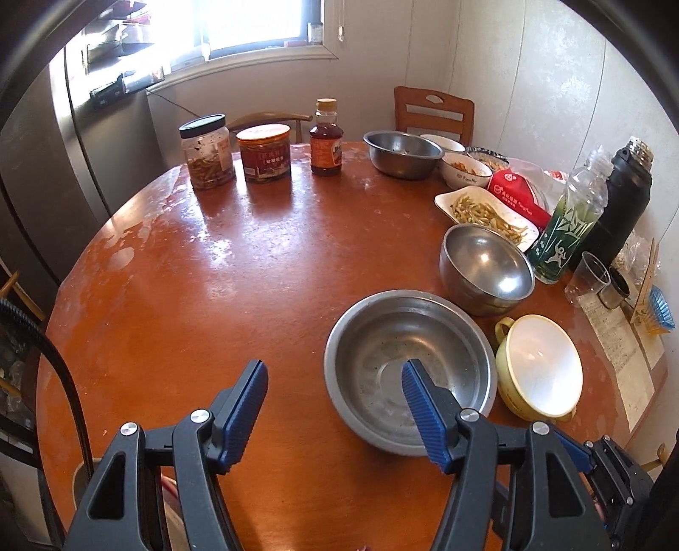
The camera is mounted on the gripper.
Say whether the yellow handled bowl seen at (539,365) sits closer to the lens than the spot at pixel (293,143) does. yes
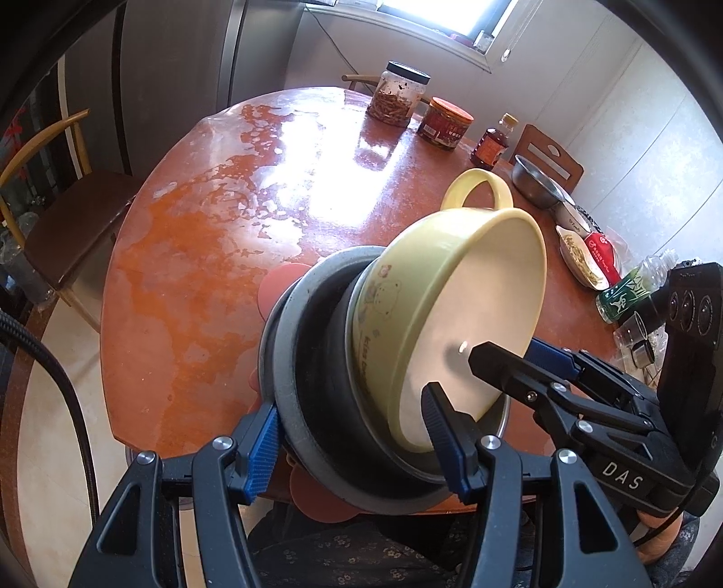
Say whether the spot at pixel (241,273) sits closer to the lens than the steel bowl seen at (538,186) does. yes
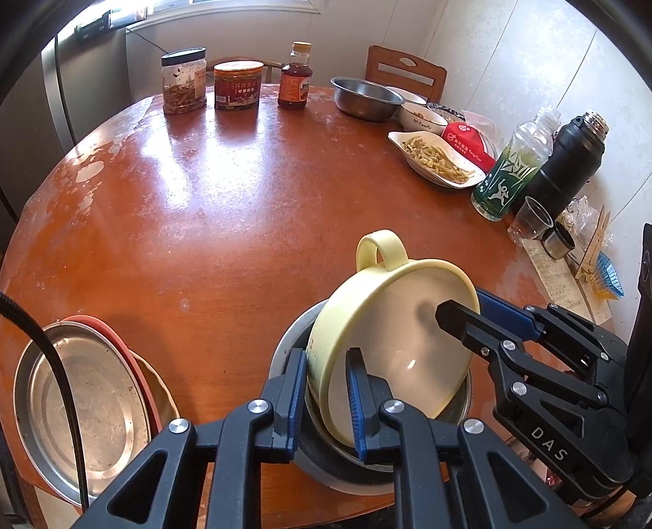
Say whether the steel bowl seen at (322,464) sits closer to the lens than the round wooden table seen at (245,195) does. yes
